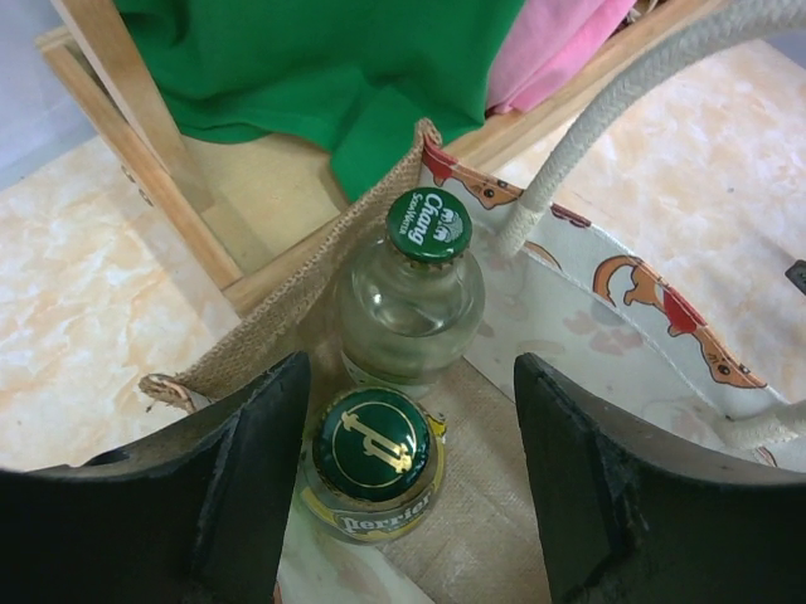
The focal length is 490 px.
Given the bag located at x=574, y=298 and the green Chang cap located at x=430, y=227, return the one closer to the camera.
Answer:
The green Chang cap.
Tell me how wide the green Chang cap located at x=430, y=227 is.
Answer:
2.6 cm.
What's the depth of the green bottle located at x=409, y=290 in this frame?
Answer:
17.1 cm.
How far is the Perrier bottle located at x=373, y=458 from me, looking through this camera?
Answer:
10.6 cm.
